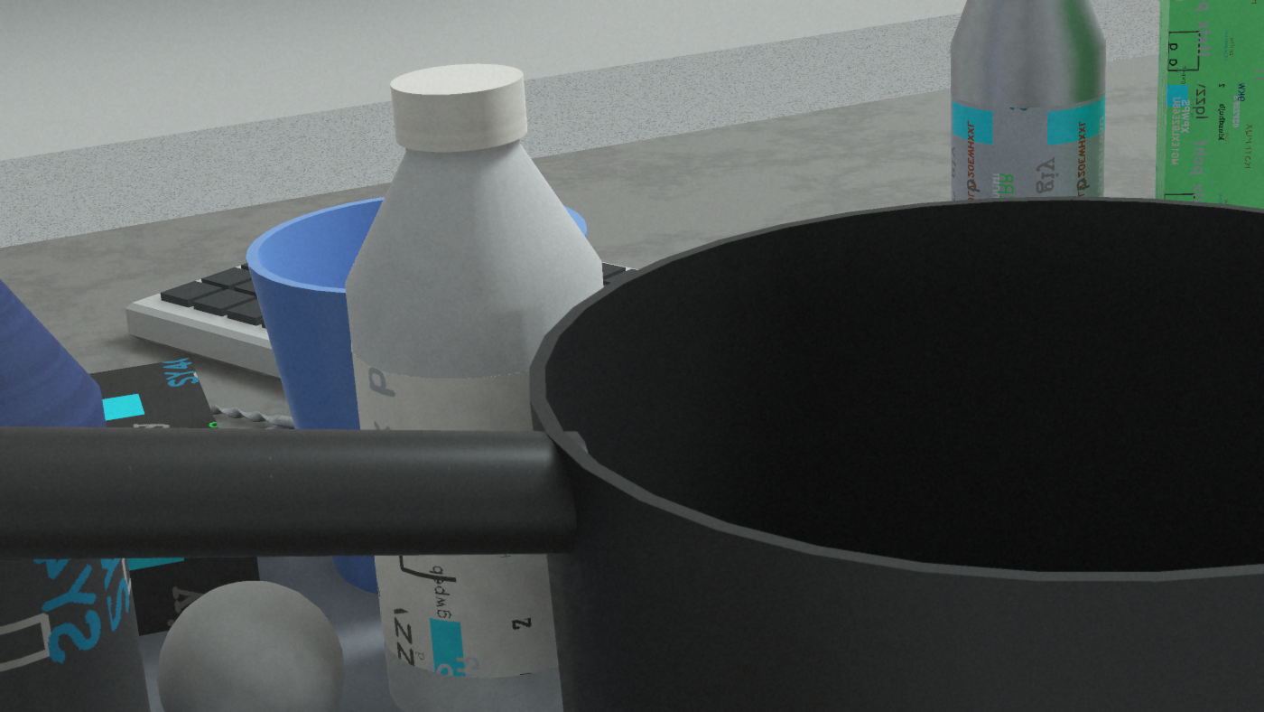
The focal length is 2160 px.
How far is the spot at pixel (x=1203, y=660) located from the spot at pixel (x=105, y=660)? (in m) A rough figure will do. 0.22
Camera-to-spot at pixel (x=1162, y=137) range? (in m) A rough figure will do. 0.67
What depth would a depth sensor at the camera report for the spot at pixel (x=105, y=660)? (in m) A rough figure will do. 0.43
